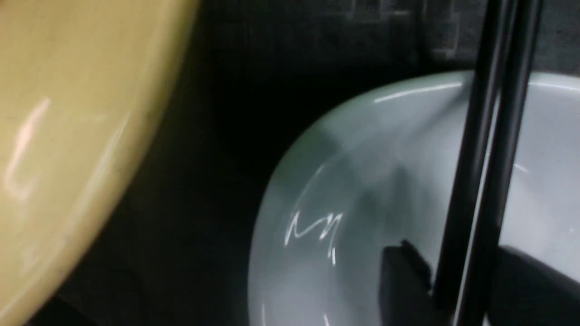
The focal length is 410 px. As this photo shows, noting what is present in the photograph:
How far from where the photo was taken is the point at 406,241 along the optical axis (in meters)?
0.140

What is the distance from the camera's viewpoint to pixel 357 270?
0.478ft

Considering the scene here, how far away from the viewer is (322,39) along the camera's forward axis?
0.420ft

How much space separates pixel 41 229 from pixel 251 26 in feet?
0.275

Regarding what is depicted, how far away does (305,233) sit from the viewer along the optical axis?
13.0 cm

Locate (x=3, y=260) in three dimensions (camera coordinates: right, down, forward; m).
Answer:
(-0.055, 0.017, 0.076)

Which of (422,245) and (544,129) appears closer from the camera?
(544,129)

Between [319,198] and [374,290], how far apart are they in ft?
0.154

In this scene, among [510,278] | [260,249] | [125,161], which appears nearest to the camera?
[125,161]

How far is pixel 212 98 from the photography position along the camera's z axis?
0.133 meters

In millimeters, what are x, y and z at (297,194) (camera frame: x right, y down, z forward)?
(0, 7, 120)

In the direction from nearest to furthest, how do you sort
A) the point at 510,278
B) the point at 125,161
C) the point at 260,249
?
the point at 125,161, the point at 510,278, the point at 260,249

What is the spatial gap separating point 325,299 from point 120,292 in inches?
2.98

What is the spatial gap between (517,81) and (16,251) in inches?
4.45

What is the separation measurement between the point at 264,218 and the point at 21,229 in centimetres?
6.1

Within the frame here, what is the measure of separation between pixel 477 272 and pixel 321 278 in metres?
0.054

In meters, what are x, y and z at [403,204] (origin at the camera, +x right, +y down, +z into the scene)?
(0.035, 0.011, 0.136)

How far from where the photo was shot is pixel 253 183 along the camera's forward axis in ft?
0.464

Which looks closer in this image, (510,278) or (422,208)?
(510,278)

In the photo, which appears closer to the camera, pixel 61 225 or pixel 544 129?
pixel 61 225

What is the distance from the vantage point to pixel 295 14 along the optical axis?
0.126 meters

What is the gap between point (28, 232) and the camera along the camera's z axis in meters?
0.076

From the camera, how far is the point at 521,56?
0.098 meters
